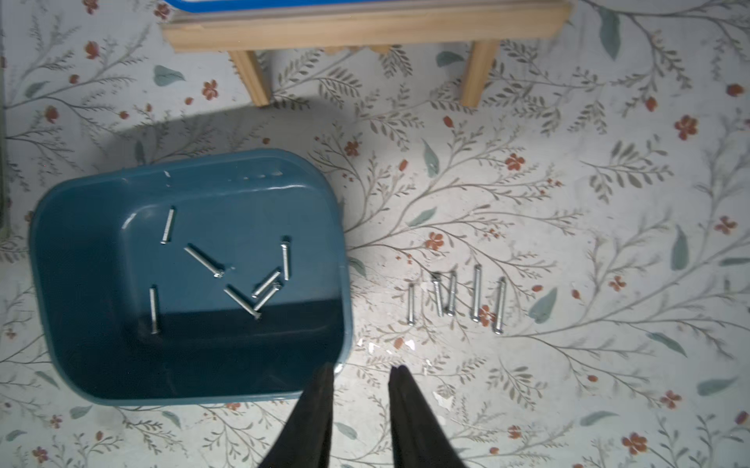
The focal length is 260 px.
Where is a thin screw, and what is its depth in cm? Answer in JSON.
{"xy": [199, 257], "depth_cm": 25.3}
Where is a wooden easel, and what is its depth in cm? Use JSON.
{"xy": [402, 22], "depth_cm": 13.7}
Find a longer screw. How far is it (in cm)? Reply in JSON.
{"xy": [477, 268], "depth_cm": 23.2}
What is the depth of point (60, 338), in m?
0.211
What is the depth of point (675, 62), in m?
0.209
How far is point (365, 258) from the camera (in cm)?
24.2
